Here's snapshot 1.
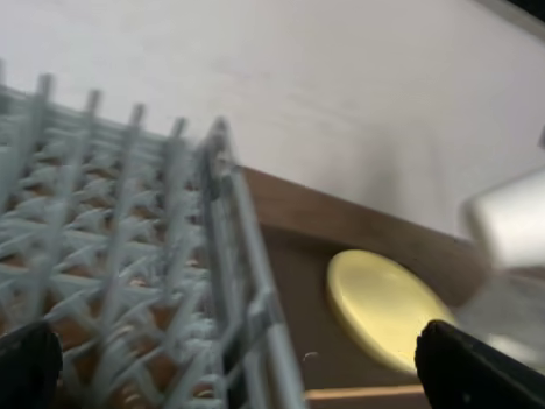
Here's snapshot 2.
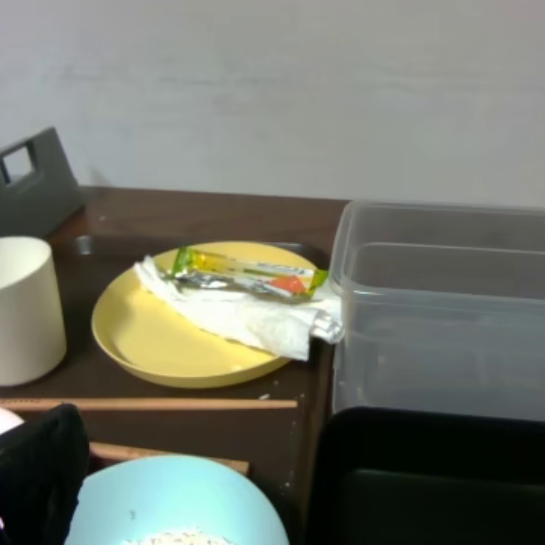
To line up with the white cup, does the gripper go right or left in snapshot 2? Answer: left
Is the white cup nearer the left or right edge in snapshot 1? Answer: right
